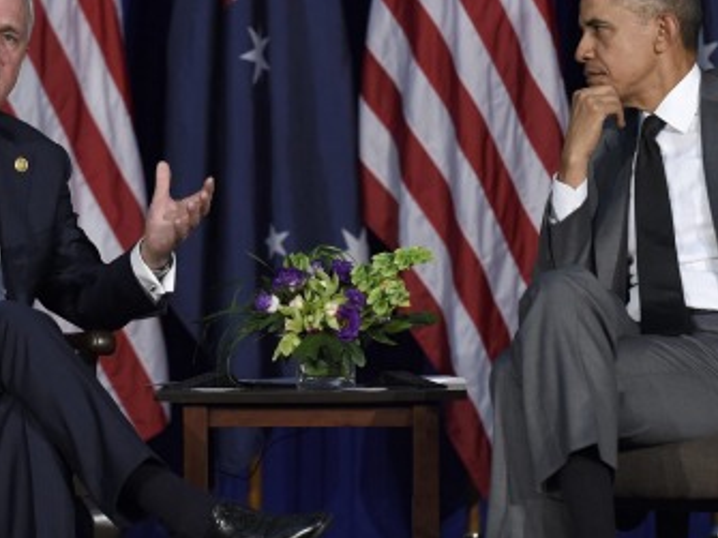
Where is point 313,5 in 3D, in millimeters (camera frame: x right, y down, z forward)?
(-120, -703, 10238)

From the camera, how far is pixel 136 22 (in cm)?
1087

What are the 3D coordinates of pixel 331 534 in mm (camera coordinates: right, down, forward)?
(-78, 749, 10828)

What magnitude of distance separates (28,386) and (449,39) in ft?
12.5

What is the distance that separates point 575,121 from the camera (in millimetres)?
7545

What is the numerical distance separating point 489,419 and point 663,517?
7.77ft

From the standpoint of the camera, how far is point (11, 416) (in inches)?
264

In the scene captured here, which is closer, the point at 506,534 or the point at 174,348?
the point at 506,534

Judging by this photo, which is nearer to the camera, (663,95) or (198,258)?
(663,95)

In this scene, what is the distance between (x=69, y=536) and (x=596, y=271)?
1.52 metres

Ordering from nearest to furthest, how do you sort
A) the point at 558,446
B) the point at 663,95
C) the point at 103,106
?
the point at 558,446 → the point at 663,95 → the point at 103,106

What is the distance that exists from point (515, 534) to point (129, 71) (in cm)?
439

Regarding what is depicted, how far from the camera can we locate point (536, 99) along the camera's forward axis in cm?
1020

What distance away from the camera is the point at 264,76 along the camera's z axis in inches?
409

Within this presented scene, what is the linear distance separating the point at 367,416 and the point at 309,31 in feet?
8.52

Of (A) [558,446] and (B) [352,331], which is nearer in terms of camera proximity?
(A) [558,446]

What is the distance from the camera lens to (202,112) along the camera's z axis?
10.2 m

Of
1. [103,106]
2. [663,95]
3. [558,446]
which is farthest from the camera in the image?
[103,106]

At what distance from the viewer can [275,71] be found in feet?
33.7

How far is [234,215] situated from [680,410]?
346 cm

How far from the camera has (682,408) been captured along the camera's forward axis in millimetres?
6893

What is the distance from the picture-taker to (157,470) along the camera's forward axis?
667 centimetres

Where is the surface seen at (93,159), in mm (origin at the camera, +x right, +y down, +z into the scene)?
(-701, -288, 10128)
